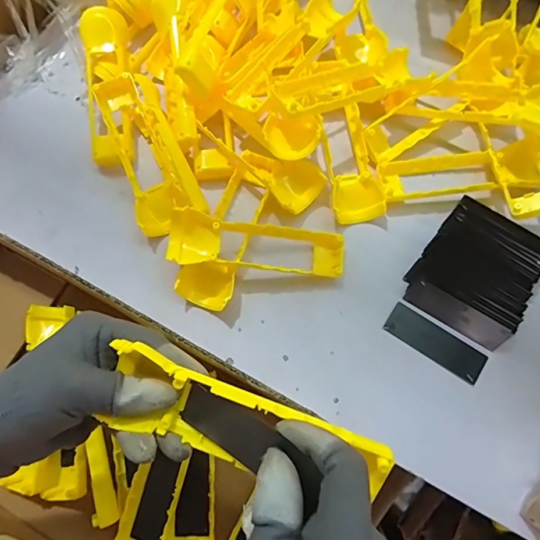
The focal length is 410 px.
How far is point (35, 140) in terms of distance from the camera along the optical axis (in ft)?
1.496

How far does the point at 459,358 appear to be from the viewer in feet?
1.255

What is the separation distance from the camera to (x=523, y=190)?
404mm

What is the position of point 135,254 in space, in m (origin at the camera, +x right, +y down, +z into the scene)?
(-0.137, -0.015, 0.412)

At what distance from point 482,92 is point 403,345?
0.266 m

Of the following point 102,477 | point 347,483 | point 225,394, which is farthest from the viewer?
point 102,477

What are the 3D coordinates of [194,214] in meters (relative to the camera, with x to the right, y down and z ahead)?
(-0.069, -0.050, 0.373)

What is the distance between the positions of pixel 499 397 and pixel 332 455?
0.855 feet

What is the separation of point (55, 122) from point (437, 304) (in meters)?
0.451

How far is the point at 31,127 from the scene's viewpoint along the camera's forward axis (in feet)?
1.510

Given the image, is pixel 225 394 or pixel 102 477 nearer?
pixel 225 394

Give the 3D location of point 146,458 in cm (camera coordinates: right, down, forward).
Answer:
(-6.6, 10.1, 21.6)

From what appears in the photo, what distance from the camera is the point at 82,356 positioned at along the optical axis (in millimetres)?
230

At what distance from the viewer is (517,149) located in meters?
0.423

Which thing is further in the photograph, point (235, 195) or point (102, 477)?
point (235, 195)

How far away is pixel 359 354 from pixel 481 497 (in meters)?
0.151

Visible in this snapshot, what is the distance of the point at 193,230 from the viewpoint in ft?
1.246

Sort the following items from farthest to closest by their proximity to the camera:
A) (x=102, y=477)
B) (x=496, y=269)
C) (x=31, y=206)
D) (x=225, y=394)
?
(x=31, y=206), (x=496, y=269), (x=102, y=477), (x=225, y=394)

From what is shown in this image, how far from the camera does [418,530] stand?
1.718 ft

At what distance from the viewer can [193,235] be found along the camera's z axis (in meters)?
0.382

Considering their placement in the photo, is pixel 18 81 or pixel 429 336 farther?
pixel 18 81

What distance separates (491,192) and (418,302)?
143 millimetres

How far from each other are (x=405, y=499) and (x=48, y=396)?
580mm
